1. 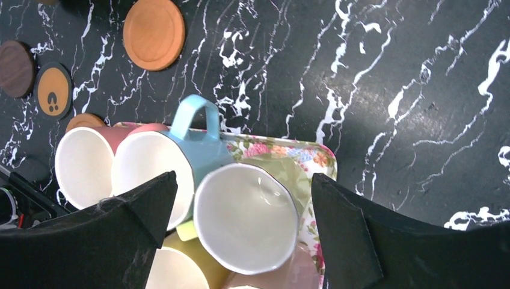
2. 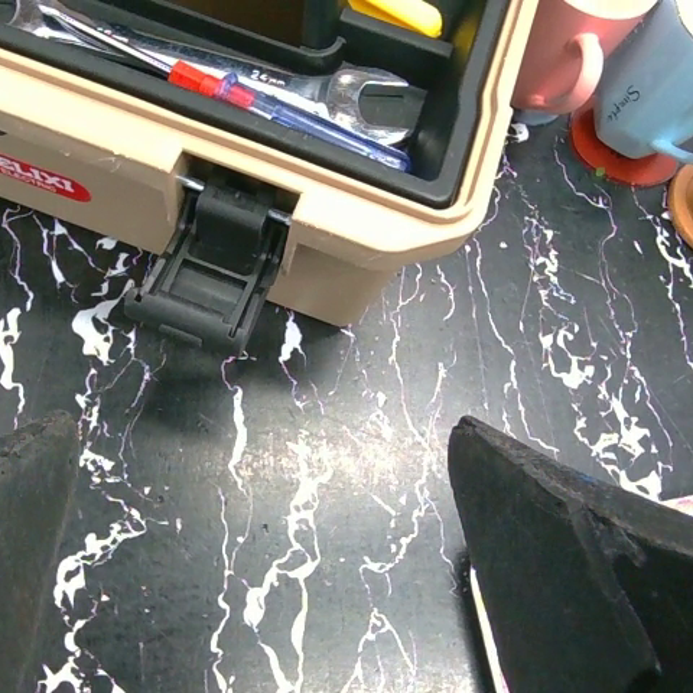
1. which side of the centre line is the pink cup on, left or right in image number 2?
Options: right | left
right
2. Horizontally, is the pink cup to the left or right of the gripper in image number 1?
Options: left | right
left
